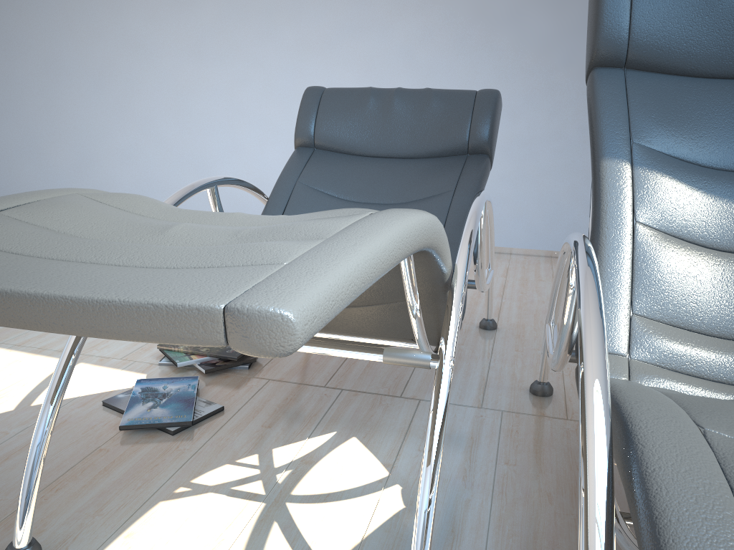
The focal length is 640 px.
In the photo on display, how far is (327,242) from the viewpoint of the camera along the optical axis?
29.9 inches

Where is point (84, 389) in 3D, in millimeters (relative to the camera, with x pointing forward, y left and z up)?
(1979, 880, -358)

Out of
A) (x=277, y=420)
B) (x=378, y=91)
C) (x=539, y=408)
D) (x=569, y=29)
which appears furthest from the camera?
(x=569, y=29)

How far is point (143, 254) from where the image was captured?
2.54 ft

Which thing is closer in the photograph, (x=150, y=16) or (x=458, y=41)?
(x=458, y=41)

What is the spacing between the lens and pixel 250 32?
13.7ft

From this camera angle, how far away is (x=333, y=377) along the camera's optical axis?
2122 millimetres

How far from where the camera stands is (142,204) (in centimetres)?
111

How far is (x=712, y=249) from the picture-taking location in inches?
52.1

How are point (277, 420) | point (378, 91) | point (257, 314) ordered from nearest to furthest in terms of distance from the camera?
point (257, 314) < point (277, 420) < point (378, 91)

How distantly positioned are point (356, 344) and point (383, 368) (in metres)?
0.60

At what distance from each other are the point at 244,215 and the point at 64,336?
5.53 ft

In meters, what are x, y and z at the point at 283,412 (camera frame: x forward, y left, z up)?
(1.87, 0.25, -0.40)

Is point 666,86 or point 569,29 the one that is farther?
point 569,29

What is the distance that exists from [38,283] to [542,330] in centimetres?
227

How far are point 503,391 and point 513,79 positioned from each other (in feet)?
7.94

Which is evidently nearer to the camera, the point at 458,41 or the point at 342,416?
the point at 342,416

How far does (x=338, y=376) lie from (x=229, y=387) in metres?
0.36

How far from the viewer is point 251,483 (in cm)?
151

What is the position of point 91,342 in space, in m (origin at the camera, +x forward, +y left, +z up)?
(2.37, 1.03, -0.25)

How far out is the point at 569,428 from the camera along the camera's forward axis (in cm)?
181

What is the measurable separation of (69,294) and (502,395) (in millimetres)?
1613

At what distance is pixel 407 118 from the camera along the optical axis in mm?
2270
